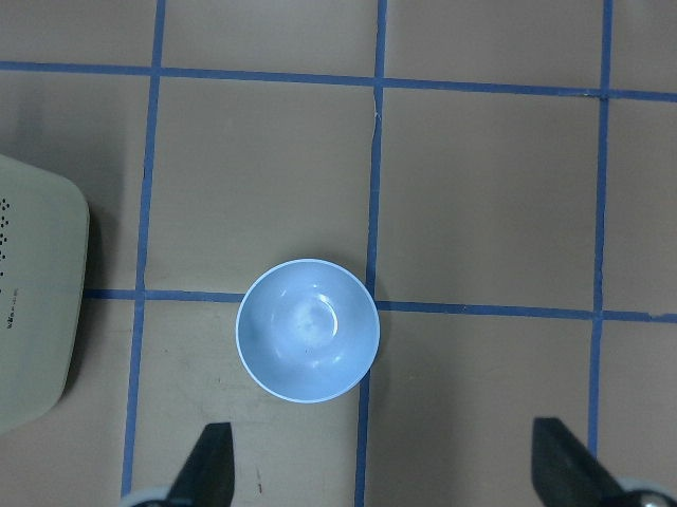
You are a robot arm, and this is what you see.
**Need depth of the surface at column 439, row 196 from the camera. No need to be exact. Reply in plain English.**
That's 0.51m.

**Could you estimate how far the blue bowl seen at column 308, row 330 is from the camera? No need to be exact. Reply in plain English.**
It's roughly 0.50m from the lens.

**The surface at column 253, row 176 — depth? No need to be exact. Reply in plain English.**
It's 0.51m away.

**If you stretched a string from the blue bowl seen at column 308, row 330 straight to the surface at column 277, row 311, how long would it be? No need to be exact. Reply in plain English.**
Close to 0.04m.

**Is the surface at column 289, row 298 more distant from the camera than 0.8m? (Y/N)**
N

**What's the depth to the surface at column 394, row 303? No need to be exact. Reply in plain English.**
I'd estimate 0.52m.

